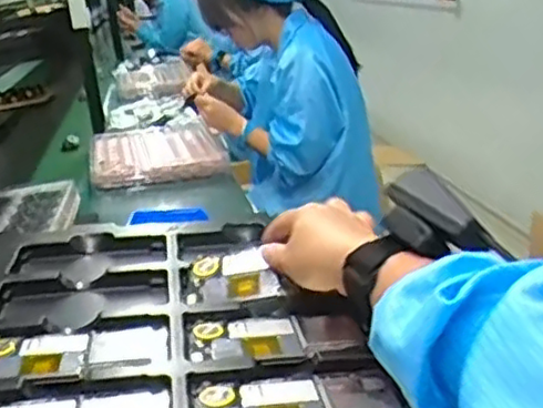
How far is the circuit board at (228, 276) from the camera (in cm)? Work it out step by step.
Opposite edges: (185, 292), (278, 278)
Real size ≈ 7.4 cm
Apparent size = √((278 − 185)² + (292 − 278)²) = 94 px
Focal length ≈ 730 px
Depth = focal length × real size / apparent size = 730 × 7.4 / 94 = 57.5 cm
